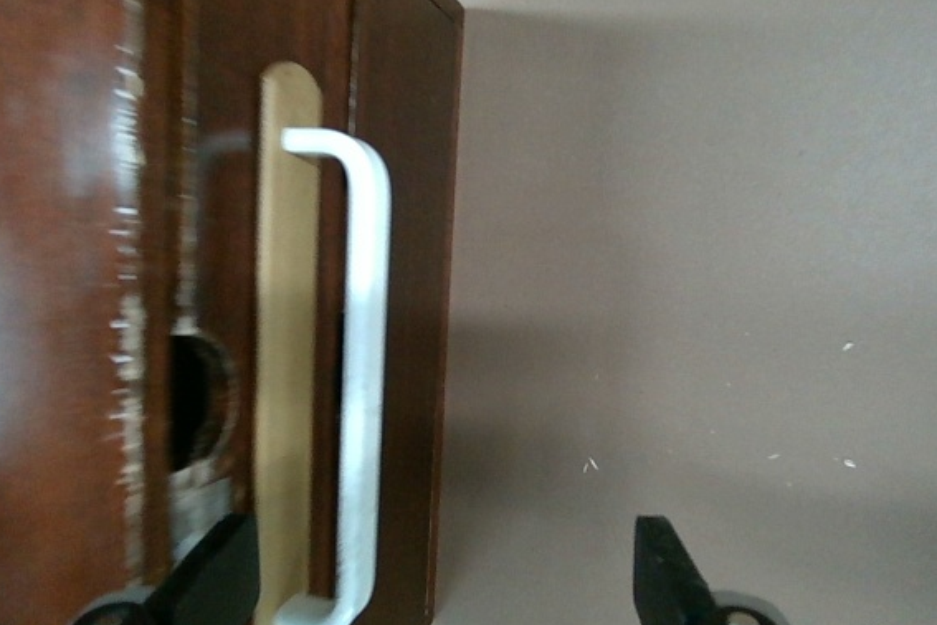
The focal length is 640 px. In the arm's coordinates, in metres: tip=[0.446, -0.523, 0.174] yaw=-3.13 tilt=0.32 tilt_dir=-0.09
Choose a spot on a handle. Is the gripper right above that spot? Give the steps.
Handle: at (359, 367)
Going straight down, the gripper lands at: (577, 404)
Offset right in the picture ≈ -0.039 m
Offset up in the picture ≈ 0.041 m
Picture right, in the arm's axes = (cos(yaw), sin(yaw)) = (cos(-3.13), sin(-3.13)) = (-1.000, -0.012)
Picture up, in the arm's axes = (-sin(yaw), cos(yaw)) = (0.012, -1.000)
Move = offset right * picture right + offset up * picture up = -0.039 * (-1.000, -0.012) + 0.041 * (0.012, -1.000) = (0.039, -0.041) m
Goal = tip + move = (0.446, -0.523) + (0.039, -0.041) = (0.485, -0.564) m
Length of the move = sqrt(0.039^2 + (-0.041)^2) = 0.057 m
Lined up (within 0.02 m)? 0.057 >= 0.02, so no
